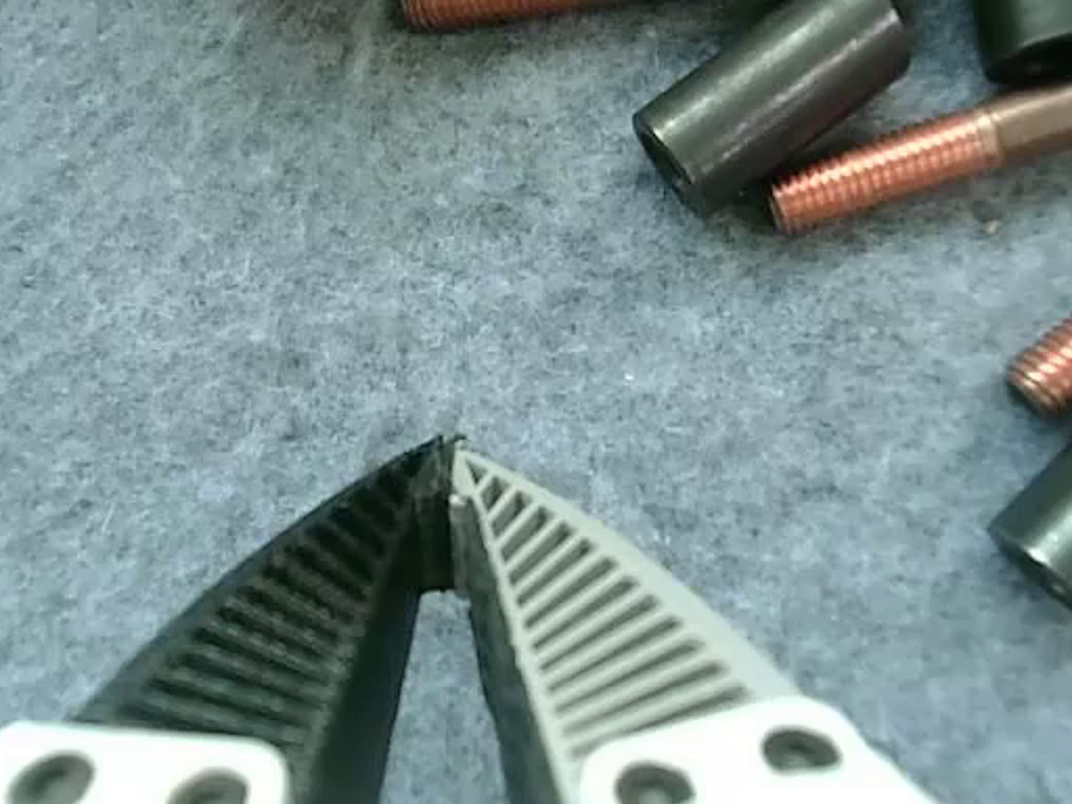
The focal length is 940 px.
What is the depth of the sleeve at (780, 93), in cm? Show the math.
Actual size ≈ 1.7 cm
Edges: (740, 38), (814, 139)
Size in pixels = √((814 − 740)² + (139 − 38)²) = 125 px
Distance = focal length × actual size ÷ size in pixels = 940 × 1.7 ÷ 125 = 12.8 cm
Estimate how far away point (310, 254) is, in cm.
14.9
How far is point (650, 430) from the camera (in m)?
0.136
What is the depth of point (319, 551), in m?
0.105
